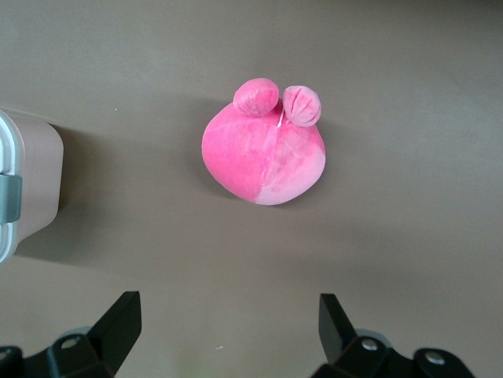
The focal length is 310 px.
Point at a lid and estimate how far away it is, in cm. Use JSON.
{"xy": [11, 145], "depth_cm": 37.7}
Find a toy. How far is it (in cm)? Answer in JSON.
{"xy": [262, 149], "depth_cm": 40.1}
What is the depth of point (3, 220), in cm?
38.4
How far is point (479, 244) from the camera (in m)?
0.561
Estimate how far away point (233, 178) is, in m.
0.434
